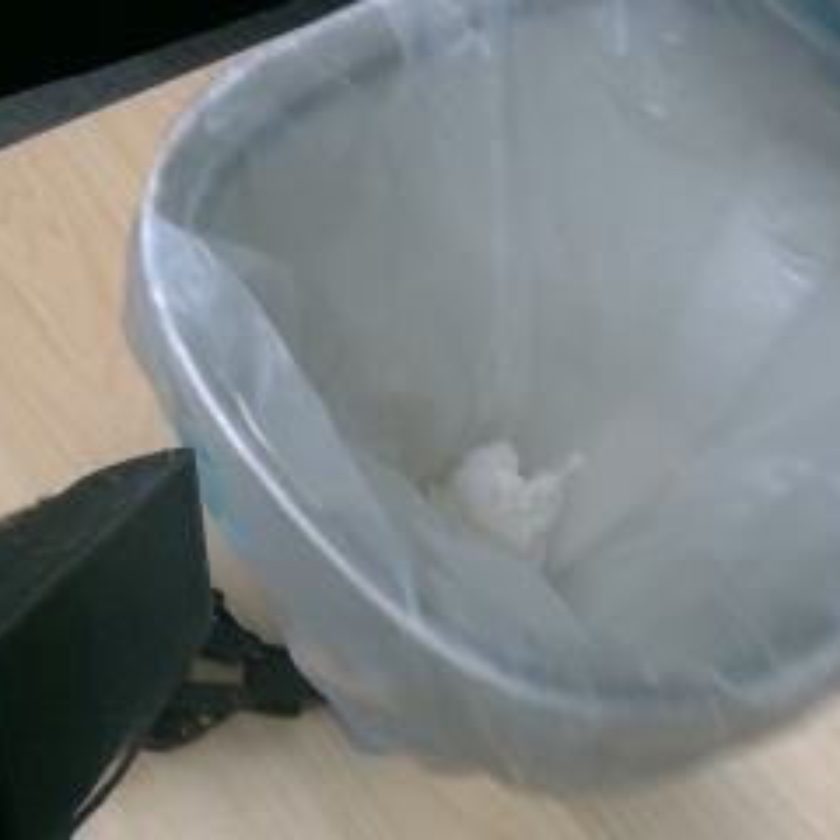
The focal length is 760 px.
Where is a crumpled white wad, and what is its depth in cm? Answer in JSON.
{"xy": [505, 491], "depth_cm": 37.4}
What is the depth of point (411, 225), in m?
0.249
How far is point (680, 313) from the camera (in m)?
0.291
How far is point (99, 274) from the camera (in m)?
0.444
